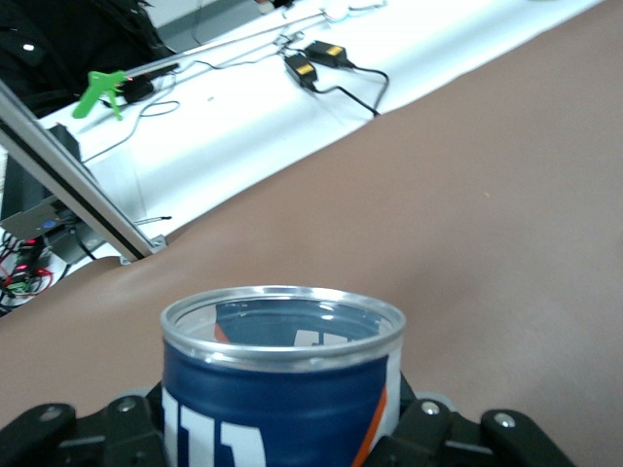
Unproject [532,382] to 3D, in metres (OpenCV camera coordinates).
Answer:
(0.228, 0.152, 0.390)

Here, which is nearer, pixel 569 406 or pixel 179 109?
pixel 569 406

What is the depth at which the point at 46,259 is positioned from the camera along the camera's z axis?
2.280ft

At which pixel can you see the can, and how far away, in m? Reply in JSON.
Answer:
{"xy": [281, 390], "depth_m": 0.089}

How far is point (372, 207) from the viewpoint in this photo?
1.907 ft

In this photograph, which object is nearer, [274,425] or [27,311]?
[274,425]

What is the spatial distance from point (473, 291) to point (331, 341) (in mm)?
361

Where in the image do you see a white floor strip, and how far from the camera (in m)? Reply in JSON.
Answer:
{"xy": [323, 73], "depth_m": 0.852}

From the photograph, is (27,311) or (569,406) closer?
(569,406)

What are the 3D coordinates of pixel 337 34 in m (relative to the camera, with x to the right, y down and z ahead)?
(0.057, -0.513, 0.946)

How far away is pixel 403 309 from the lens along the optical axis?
470mm

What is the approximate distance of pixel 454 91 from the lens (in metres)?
0.701

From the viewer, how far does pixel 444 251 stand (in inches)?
19.94

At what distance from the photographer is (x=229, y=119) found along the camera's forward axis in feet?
2.738

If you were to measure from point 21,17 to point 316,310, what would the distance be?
4.624 ft

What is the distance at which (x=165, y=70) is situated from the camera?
1040mm

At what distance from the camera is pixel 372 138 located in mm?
674

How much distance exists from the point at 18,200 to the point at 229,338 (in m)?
0.653

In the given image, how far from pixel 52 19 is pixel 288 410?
1.486 metres
